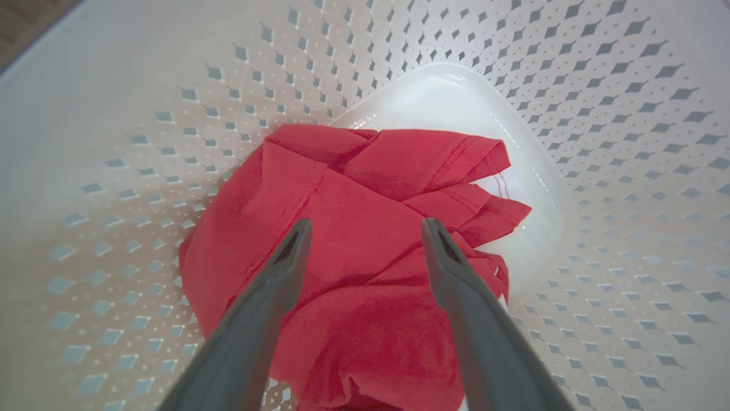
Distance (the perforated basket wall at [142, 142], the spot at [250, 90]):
0.051m
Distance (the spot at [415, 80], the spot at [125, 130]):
0.185m
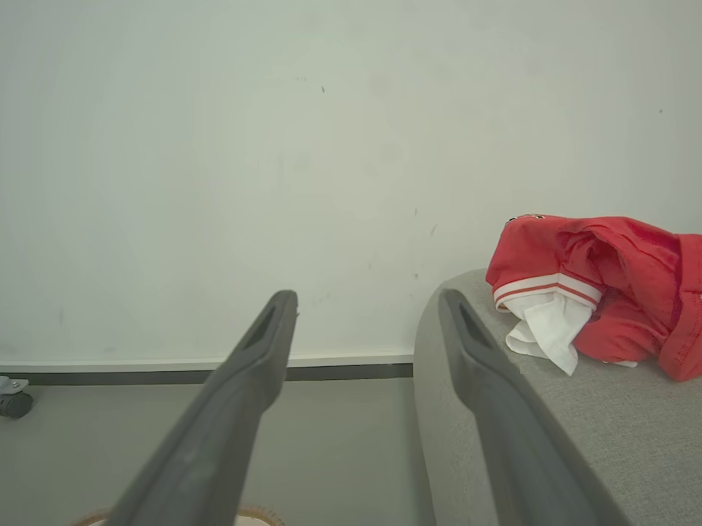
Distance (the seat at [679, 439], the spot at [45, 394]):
1.124m
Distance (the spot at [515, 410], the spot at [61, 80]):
0.797m
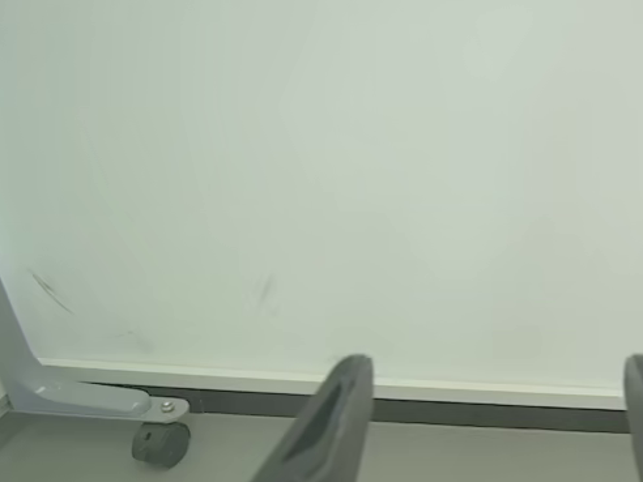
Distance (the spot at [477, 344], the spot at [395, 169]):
0.232m
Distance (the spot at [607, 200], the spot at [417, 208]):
0.208m
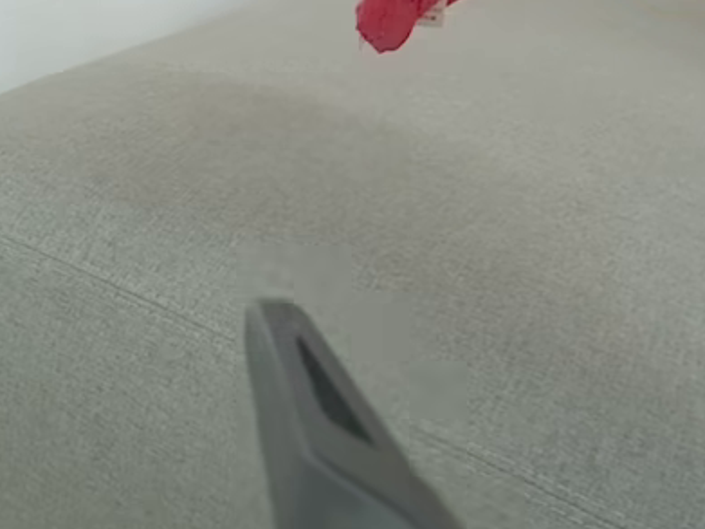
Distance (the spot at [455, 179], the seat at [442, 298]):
0.111m
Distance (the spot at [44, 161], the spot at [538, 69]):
0.401m
